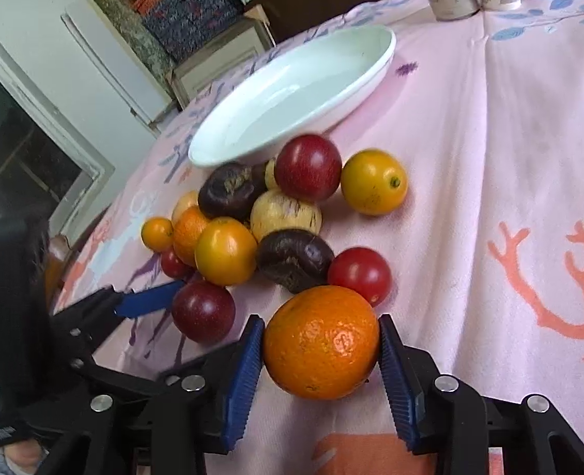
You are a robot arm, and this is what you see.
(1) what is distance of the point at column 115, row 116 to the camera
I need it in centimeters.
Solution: 129.3
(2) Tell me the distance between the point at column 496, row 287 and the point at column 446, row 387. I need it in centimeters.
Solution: 6.3
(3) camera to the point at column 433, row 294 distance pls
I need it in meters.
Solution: 0.127
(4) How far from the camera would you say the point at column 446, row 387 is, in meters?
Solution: 0.068
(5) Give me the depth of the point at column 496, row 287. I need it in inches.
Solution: 4.3
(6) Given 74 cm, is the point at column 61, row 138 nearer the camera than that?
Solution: No
